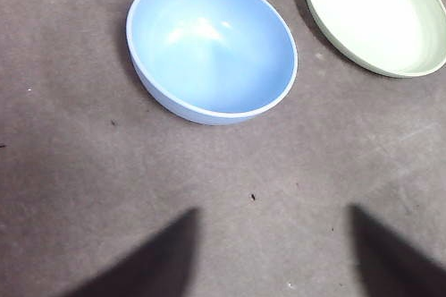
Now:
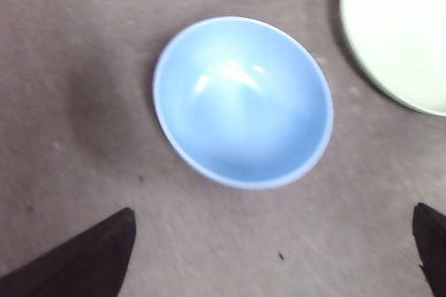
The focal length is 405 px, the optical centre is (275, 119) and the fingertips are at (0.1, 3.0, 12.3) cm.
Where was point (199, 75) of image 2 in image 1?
[170, 28]
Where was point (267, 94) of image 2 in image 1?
[236, 50]
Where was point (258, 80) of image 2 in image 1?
[227, 36]
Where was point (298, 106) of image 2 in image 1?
[264, 61]
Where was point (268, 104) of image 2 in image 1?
[237, 59]
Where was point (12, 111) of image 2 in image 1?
out of view
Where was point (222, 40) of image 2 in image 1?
out of view
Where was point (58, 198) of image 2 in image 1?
[30, 137]
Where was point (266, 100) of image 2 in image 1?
[235, 56]
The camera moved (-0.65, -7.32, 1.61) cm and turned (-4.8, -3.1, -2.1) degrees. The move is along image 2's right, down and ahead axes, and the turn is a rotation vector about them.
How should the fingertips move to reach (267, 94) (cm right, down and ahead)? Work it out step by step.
In image 1: (236, 50)
Lens distortion: small
Without the rotation = (236, 50) rotated by (4.8, 3.1, 2.1) degrees = (261, 14)
Disparity in y = 14 - 94 = -80 px
Pixels from centre = 14 - 119 = -105 px
Depth = (focal length * move down - pixels from centre * move ahead) / disparity = (405 * (-7.32) - (-105) * 1.61) / (-80) = (-2964.6 - (-169.05)) / (-80) = -2795.55 / (-80) = 34.9 cm
Right of the camera = (x - centre x) * depth / focal length = (267 - 275) * 34.9 / 405 = -0.7 cm
Down from the camera = (y - centre y) * depth / focal length = (94 - 119) * 34.9 / 405 = -2.2 cm
From the fingertips = (right, down, depth) - fingertips = (-0.7, -2.2, 34.9) - (0.1, 3.0, 12.3) = (-0.8, -5.2, 22.6) cm
Between the fingers? no
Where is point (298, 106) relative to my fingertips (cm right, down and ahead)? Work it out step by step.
In image 1: (264, 61)
Lens distortion: small
Without the rotation = (264, 61) rotated by (4.8, 3.1, 2.1) degrees = (289, 26)
Disparity in y = 26 - 106 = -80 px
Pixels from centre = 26 - 119 = -93 px
Depth = (focal length * move down - pixels from centre * move ahead) / disparity = (405 * (-7.32) - (-93) * 1.61) / (-80) = (-2964.6 - (-149.73)) / (-80) = -2814.87 / (-80) = 35.2 cm
Right of the camera = (x - centre x) * depth / focal length = (298 - 275) * 35.2 / 405 = 2.0 cm
Down from the camera = (y - centre y) * depth / focal length = (106 - 119) * 35.2 / 405 = -1.1 cm
From the fingertips = (right, down, depth) - fingertips = (2.0, -1.1, 35.2) - (0.1, 3.0, 12.3) = (1.9, -4.1, 22.9) cm
Between the fingers? no
